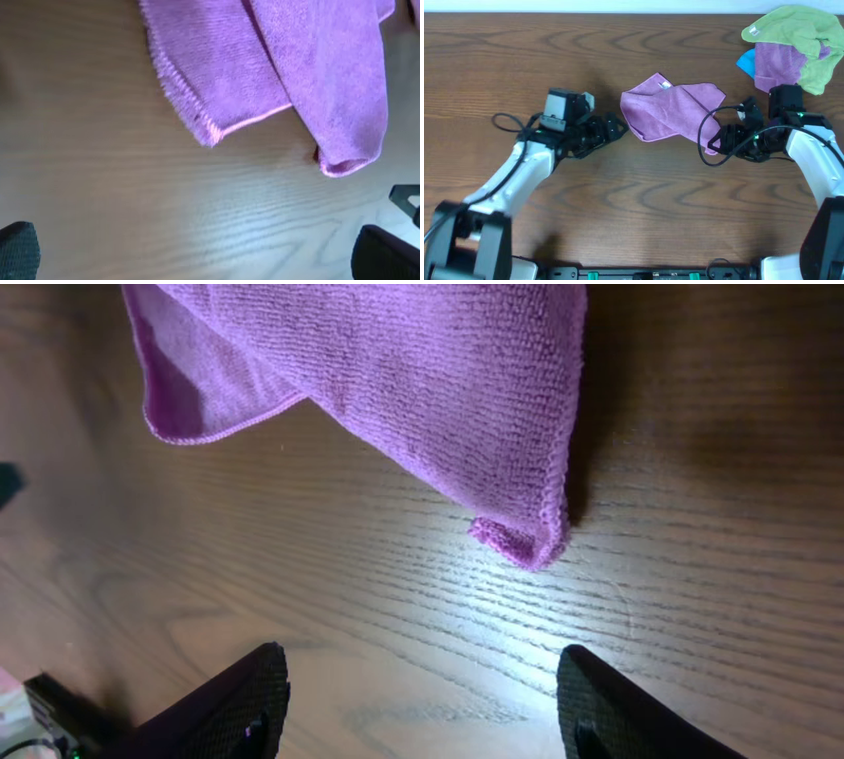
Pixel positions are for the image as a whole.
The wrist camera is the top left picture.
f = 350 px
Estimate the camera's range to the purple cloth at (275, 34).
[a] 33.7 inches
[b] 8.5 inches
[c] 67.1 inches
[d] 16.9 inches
b
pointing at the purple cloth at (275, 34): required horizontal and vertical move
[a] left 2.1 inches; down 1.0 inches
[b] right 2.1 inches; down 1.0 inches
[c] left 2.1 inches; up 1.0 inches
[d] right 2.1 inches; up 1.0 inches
d
